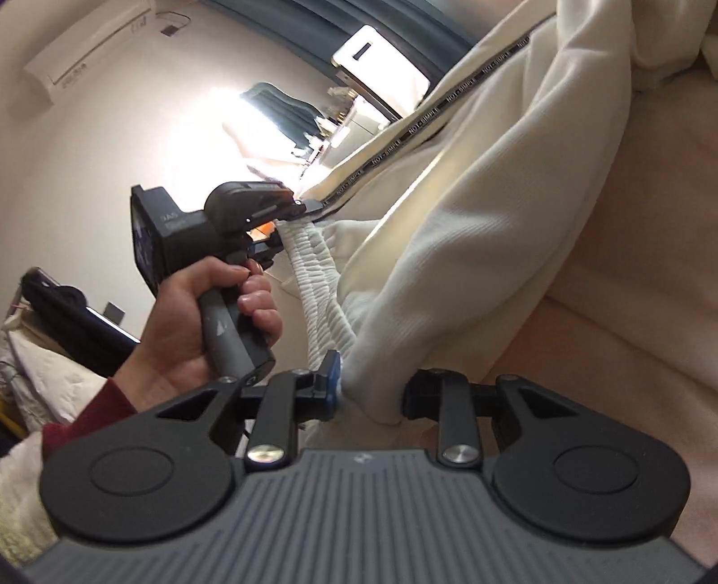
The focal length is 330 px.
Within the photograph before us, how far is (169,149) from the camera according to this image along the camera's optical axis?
126.3cm

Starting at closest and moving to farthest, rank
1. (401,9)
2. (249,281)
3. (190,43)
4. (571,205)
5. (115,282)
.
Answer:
(571,205)
(249,281)
(115,282)
(401,9)
(190,43)

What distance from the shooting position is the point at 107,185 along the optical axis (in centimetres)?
109.5

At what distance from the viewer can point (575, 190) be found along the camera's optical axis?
100 mm

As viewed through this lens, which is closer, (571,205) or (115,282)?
(571,205)

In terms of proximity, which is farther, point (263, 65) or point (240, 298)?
point (263, 65)

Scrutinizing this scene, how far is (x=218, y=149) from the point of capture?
1382mm

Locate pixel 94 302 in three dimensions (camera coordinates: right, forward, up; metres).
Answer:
(-1.092, 1.006, -0.096)

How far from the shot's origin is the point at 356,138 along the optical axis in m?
1.253

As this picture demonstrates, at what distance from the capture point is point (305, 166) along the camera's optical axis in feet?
4.268

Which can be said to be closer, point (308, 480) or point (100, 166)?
point (308, 480)

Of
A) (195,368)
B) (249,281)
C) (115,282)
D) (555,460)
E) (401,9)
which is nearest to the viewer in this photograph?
(555,460)

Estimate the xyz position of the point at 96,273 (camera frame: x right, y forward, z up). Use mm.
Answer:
(-1100, 1031, 19)

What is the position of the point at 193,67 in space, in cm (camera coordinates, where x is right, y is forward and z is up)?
(-93.6, 136.3, 114.0)

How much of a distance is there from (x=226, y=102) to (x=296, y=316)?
1.118 metres

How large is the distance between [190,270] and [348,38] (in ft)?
5.948

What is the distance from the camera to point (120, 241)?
3.625 ft

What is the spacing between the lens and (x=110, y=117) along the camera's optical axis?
1.117 m

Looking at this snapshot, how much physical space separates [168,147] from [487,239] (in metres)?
1.618

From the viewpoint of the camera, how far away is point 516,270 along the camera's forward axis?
0.106 m

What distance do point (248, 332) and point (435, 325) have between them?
17.7 cm

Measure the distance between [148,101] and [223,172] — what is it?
0.608 meters

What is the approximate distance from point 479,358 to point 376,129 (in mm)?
1357
